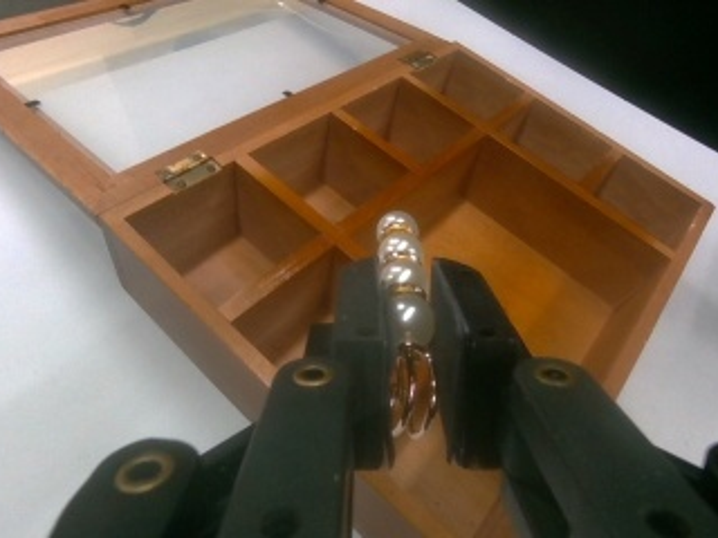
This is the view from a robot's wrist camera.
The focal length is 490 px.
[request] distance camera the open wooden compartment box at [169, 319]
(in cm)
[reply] Around 20.2 centimeters.
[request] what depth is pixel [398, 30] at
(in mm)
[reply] Estimated at 341 millimeters.
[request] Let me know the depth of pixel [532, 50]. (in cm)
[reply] Its depth is about 45.9 centimeters.
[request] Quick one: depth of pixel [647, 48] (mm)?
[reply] The depth is 481 millimeters.
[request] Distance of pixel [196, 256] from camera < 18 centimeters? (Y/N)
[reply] N
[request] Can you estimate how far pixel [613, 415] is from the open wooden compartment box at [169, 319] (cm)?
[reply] roughly 17.9 centimeters
